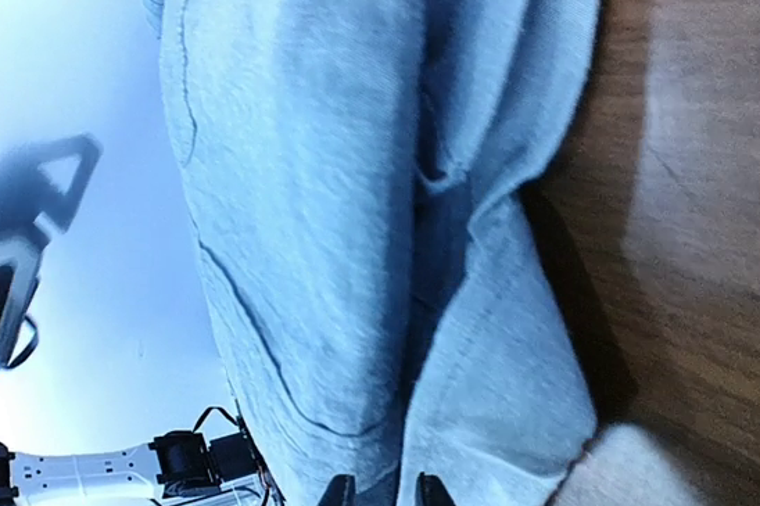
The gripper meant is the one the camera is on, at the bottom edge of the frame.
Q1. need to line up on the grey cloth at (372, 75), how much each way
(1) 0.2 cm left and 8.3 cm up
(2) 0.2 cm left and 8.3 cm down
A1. 1

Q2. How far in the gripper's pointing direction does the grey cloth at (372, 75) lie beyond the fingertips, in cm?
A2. 1.5 cm.

